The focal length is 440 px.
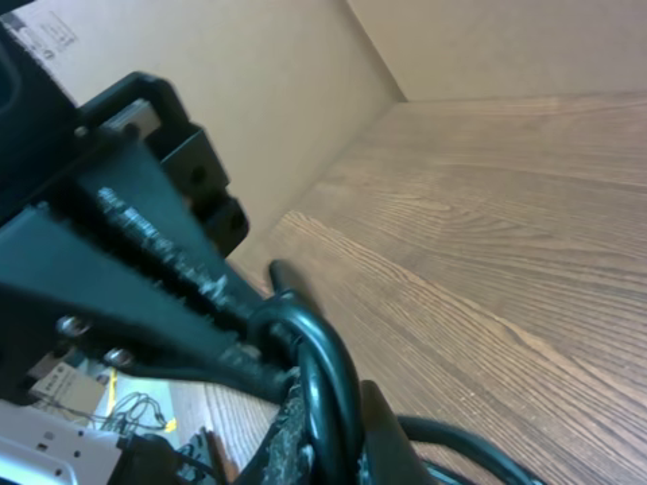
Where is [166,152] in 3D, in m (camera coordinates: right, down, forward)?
(-0.054, -0.031, 0.155)

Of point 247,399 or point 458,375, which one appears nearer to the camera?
point 458,375

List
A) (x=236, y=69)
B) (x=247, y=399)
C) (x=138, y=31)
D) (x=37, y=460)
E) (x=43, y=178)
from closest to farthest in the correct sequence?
1. (x=43, y=178)
2. (x=37, y=460)
3. (x=247, y=399)
4. (x=138, y=31)
5. (x=236, y=69)

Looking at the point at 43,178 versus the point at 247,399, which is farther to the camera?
the point at 247,399

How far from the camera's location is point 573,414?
0.350 m

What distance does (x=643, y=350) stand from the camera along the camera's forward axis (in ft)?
1.139

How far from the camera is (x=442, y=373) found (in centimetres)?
46.4

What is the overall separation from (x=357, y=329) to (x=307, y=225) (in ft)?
1.239

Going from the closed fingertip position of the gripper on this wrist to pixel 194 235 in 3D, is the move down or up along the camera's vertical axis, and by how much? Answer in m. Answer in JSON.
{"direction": "up", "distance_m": 0.036}

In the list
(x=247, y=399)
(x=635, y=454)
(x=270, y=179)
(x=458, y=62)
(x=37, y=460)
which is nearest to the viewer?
(x=635, y=454)

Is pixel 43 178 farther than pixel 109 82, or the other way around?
pixel 109 82

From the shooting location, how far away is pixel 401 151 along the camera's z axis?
897 millimetres

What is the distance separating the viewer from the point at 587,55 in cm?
58.4

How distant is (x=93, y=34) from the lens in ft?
2.838

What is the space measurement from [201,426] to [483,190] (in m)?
0.558

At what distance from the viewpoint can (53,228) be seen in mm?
108

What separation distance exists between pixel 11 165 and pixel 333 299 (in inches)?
23.23

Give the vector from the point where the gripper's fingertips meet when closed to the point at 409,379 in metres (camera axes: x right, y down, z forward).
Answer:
(0.091, 0.120, 0.393)

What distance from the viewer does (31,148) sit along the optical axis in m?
0.121

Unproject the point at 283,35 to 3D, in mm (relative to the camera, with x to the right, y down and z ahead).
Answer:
(-87, -465, 985)

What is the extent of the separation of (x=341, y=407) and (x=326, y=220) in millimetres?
824

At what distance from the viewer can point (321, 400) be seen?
7.7 cm

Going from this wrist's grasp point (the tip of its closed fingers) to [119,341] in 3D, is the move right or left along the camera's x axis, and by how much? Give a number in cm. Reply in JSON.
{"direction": "left", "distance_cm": 6.6}

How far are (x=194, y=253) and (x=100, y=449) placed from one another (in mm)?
411

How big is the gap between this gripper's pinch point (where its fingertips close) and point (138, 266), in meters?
0.064

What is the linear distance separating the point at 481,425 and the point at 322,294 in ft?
1.194

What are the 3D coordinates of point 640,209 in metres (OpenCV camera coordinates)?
(0.335, -0.035, 0.438)
